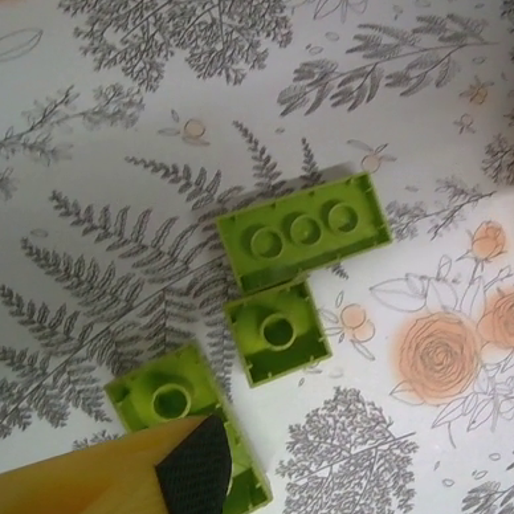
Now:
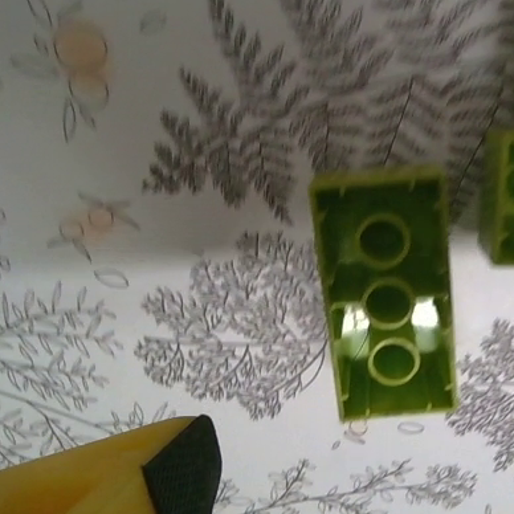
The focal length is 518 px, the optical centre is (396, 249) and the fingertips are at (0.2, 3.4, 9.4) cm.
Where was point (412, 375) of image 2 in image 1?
[230, 488]
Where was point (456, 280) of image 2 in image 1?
[248, 410]
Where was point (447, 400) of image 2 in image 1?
[262, 495]
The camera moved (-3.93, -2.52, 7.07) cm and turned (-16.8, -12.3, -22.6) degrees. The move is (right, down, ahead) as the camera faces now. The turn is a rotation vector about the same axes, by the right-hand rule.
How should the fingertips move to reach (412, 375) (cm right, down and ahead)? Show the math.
Match in image 1: (230, 488)
Lens distortion: small
With the camera's turn undone = (230, 488) rotated by (16.8, 12.3, 22.6) degrees = (310, 267)
Parallax in y = 267 − 375 = -108 px
Pixels from centre = 267 − 249 = 18 px
Depth = (focal length × move down − pixels from centre × move ahead) ÷ parallax = (518 × (-2.52) − 18 × 7.07) ÷ (-108) = (-1305.36 − 127.26) ÷ (-108) = -1432.62 ÷ (-108) = 13.3 cm
Right of the camera = (x − centre x) × depth ÷ focal length = (412 − 396) × 13.3 ÷ 518 = 0.4 cm
Down from the camera = (y − centre y) × depth ÷ focal length = (375 − 249) × 13.3 ÷ 518 = 3.2 cm
From the fingertips = (right, down, depth) − fingertips = (0.4, 3.2, 13.3) − (0.2, 3.4, 9.4) = (0.2, -0.2, 3.9) cm
Between the fingers? no
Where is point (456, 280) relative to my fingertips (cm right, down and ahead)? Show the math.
Match in image 1: (248, 410)
Lens distortion: small
With the camera's turn undone = (248, 410) rotated by (16.8, 12.3, 22.6) degrees = (346, 211)
Parallax in x = 346 − 456 = -110 px
Pixels from centre = 346 − 396 = -50 px
Depth = (focal length × move right − pixels from centre × move ahead) ÷ parallax = (518 × (-3.93) − (-50) × 7.07) ÷ (-110) = (-2035.74 − (-353.5)) ÷ (-110) = -1682.24 ÷ (-110) = 15.3 cm
Right of the camera = (x − centre x) × depth ÷ focal length = (456 − 396) × 15.3 ÷ 518 = 1.8 cm
Down from the camera = (y − centre y) × depth ÷ focal length = (280 − 249) × 15.3 ÷ 518 = 0.9 cm
From the fingertips = (right, down, depth) − fingertips = (1.8, 0.9, 15.3) − (0.2, 3.4, 9.4) = (1.6, -2.5, 5.9) cm
Between the fingers? no
